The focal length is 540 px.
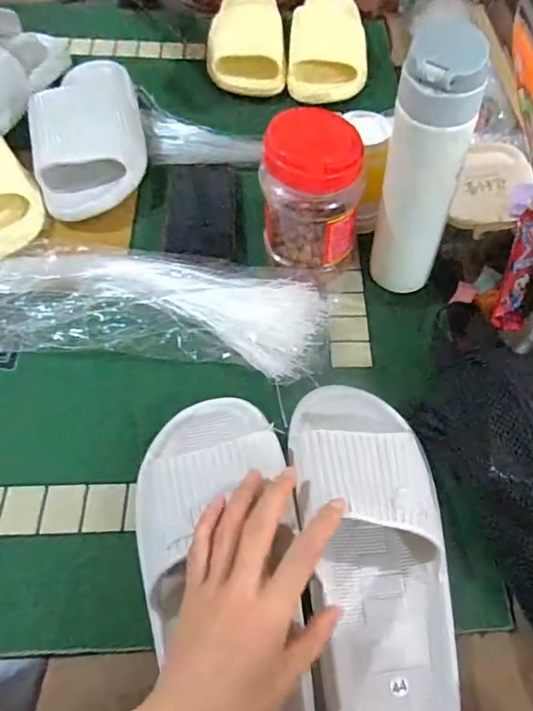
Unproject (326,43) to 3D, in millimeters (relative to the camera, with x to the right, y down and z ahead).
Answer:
(88, -420, 769)

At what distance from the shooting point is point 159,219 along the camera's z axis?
0.621m

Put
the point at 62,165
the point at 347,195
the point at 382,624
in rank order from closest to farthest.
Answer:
the point at 382,624
the point at 347,195
the point at 62,165

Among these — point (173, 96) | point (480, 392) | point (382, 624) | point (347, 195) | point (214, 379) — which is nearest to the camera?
point (382, 624)

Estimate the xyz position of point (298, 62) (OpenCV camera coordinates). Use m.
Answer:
(0.049, -0.386, 0.755)

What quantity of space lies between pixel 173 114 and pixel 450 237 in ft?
1.277

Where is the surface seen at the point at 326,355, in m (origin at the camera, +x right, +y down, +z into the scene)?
(0.058, 0.002, 0.506)

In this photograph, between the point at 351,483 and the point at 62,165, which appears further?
the point at 62,165

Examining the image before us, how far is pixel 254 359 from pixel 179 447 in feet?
0.348

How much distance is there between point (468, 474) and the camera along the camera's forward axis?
426 mm

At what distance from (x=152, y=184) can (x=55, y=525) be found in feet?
1.293

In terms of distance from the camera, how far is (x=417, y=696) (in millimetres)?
330

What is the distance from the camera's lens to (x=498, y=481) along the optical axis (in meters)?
0.416

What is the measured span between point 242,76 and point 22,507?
602mm

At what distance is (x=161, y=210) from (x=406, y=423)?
1.210 ft

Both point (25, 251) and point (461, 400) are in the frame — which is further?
point (25, 251)

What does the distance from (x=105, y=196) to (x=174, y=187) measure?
0.077 metres

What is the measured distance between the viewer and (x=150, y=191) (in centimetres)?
64.5

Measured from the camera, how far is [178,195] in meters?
0.643

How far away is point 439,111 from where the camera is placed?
39.7 centimetres

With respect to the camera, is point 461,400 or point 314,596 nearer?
point 314,596

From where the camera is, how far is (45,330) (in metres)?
0.532

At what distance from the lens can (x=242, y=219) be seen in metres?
0.623
